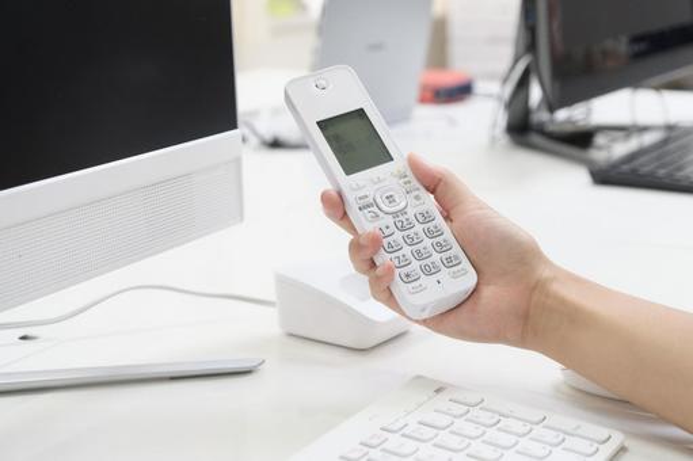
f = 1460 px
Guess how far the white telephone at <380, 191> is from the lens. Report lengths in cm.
About 83.6 cm from the camera.
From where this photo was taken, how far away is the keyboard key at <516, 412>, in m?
0.749 m, roughly.
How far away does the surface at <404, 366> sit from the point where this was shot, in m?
The surface at <404, 366> sits about 0.838 m away.
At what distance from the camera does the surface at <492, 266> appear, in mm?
Somewhere near 840 mm.
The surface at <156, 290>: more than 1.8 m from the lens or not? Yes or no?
No.
